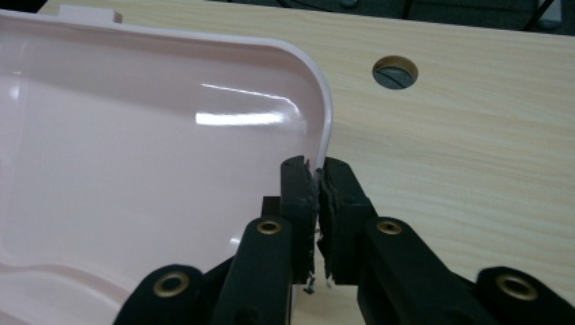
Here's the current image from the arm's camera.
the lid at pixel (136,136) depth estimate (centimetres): 18.6
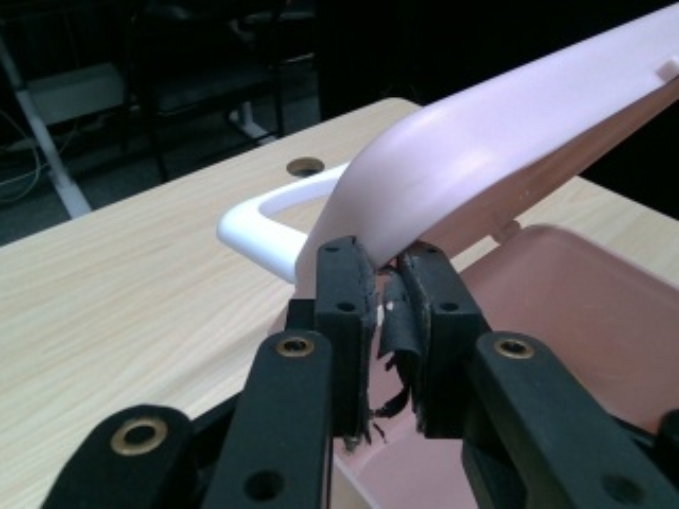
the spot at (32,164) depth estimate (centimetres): 176.8
